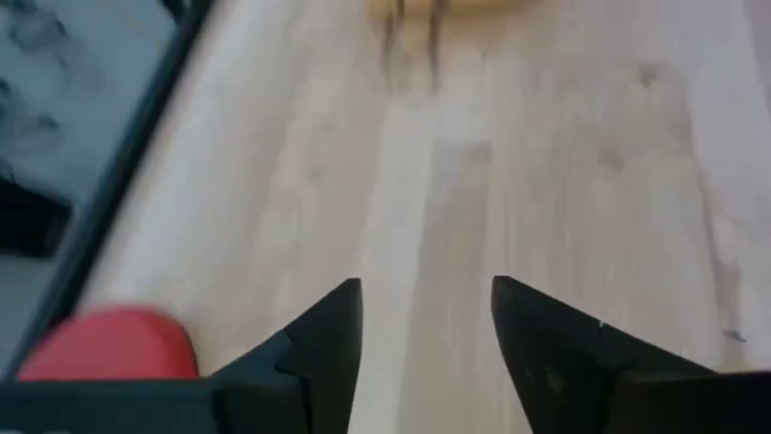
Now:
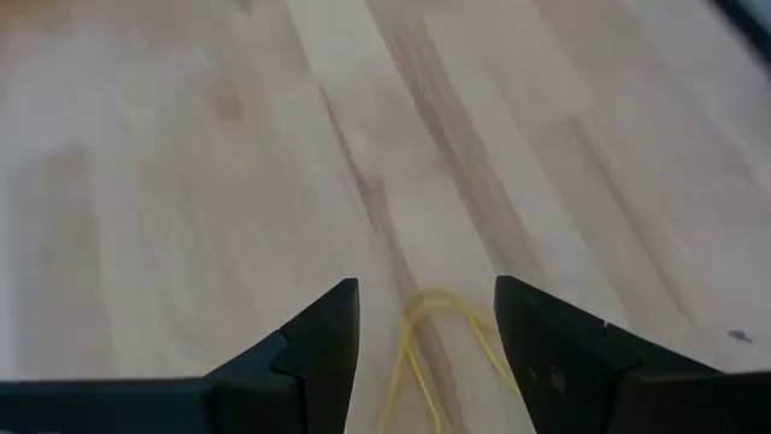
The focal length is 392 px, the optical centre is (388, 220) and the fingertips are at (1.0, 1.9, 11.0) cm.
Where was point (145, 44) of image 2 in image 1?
[552, 86]
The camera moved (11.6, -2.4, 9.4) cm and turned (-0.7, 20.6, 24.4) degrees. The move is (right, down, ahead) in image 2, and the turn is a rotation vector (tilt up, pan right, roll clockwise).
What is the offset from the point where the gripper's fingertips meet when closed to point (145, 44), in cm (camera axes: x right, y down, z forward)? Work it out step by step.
In image 1: (552, 86)
Lens distortion: small
With the camera's turn undone = (552, 86) rotated by (0.7, -20.6, -24.4) degrees = (341, 64)
Disparity in x = 341 - 145 = 196 px
Pixels from centre = 341 - 388 = -47 px
Depth = (focal length · move right - pixels from centre · move ahead) / disparity = (392 · 11.6 - (-47) · 9.4) / 196 = (4547.2 - (-441.8)) / 196 = 4989 / 196 = 25.5 cm
Right of the camera ≈ -16.1 cm
Down from the camera ≈ -11.7 cm
Offset = (right, down, depth) - fingertips = (-16.1, -11.7, 25.5) - (1.0, 1.9, 11.0) = (-17.1, -13.6, 14.5) cm
Between the fingers? no
